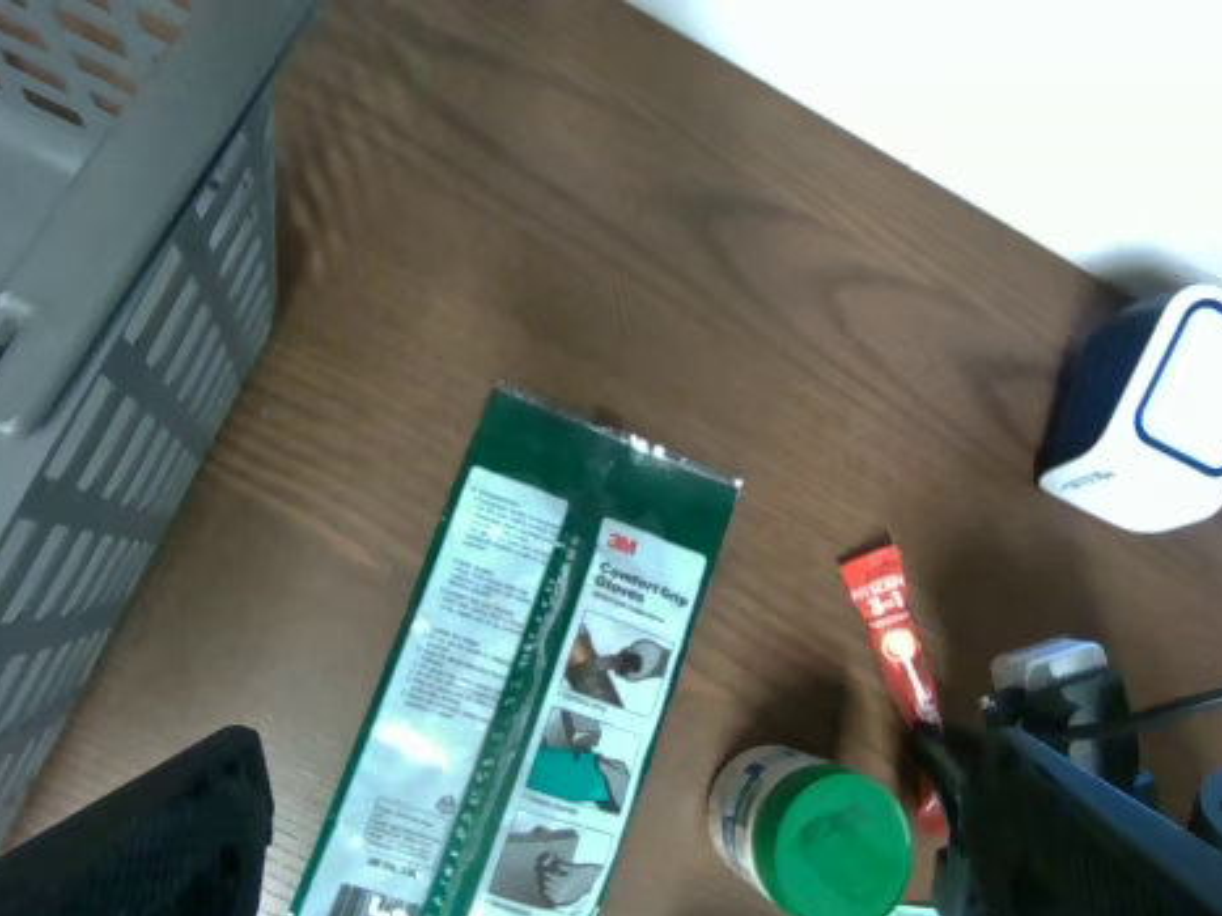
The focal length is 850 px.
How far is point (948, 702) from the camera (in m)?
0.474
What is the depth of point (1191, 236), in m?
0.489
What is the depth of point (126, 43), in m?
0.311
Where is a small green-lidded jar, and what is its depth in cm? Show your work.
Pixel: (809, 828)
Endpoints: (712, 788), (906, 885)
Apparent size = √((906 − 712)² + (885 − 788)²) = 217 px
True size ≈ 9.8 cm
Distance from the camera = focal length × true size / apparent size = 850 × 9.8 / 217 = 38.4 cm
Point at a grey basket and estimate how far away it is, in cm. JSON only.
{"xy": [24, 273], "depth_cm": 13.7}
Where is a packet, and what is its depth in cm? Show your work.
Pixel: (532, 676)
Endpoints: (390, 660), (649, 759)
Apparent size = √((649 − 390)² + (759 − 660)²) = 277 px
True size ≈ 13.5 cm
Distance from the camera = focal length × true size / apparent size = 850 × 13.5 / 277 = 41.4 cm
